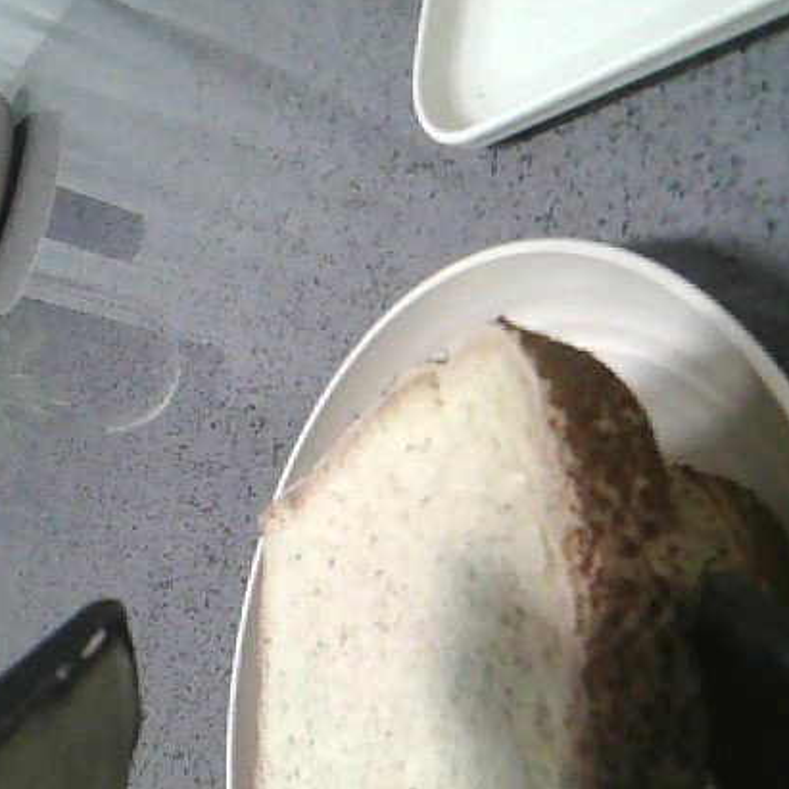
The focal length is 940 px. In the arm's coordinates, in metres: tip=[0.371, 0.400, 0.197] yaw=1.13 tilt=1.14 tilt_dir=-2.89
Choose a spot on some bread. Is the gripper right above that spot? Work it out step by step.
Bread: pixel (478, 690)
Spot straight below the gripper: (478, 664)
Gap right in the picture: about -0.001 m
Gap up in the picture: about -0.003 m
Picture right, in the arm's axes = (cos(yaw), sin(yaw)) = (cos(1.13), sin(1.13)) = (0.427, 0.904)
Picture up, in the arm's axes = (-sin(yaw), cos(yaw)) = (-0.904, 0.427)
Move = gap right * picture right + gap up * picture up = -0.001 * (0.427, 0.904) + (-0.003) * (-0.904, 0.427) = (0.002, -0.002) m
New position = tip + move = (0.371, 0.400) + (0.002, -0.002) = (0.373, 0.398) m
Length of the move = sqrt(0.002^2 + (-0.002)^2) = 0.003 m
Lined up (within 0.02 m)? 0.003 < 0.02, so yes
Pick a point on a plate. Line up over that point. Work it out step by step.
Plate: pixel (726, 411)
Spot straight below the gripper: (478, 664)
Gap right in the picture: about 0.002 m
Gap up in the picture: about 0.048 m
Picture right, in the arm's axes = (cos(yaw), sin(yaw)) = (cos(1.13), sin(1.13)) = (0.427, 0.904)
Picture up, in the arm's axes = (-sin(yaw), cos(yaw)) = (-0.904, 0.427)
Move = gap right * picture right + gap up * picture up = 0.002 * (0.427, 0.904) + 0.048 * (-0.904, 0.427) = (-0.043, 0.022) m
New position = tip + move = (0.371, 0.400) + (-0.043, 0.022) = (0.328, 0.422) m
Length of the move = sqrt((-0.043)^2 + 0.022^2) = 0.048 m
Lined up before the move (within 0.02 m)? 0.048 >= 0.02, so no
